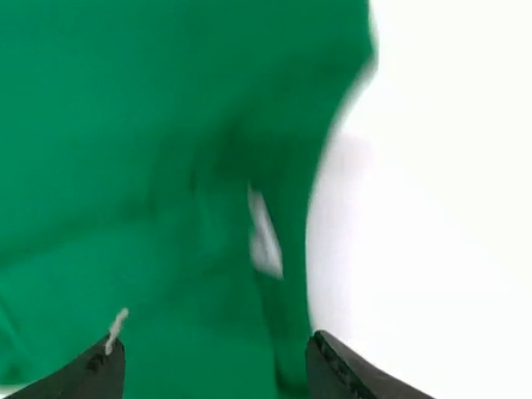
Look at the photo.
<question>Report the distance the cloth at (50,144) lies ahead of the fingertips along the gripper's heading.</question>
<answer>approximately 126 mm</answer>
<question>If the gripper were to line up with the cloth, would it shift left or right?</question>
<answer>left</answer>
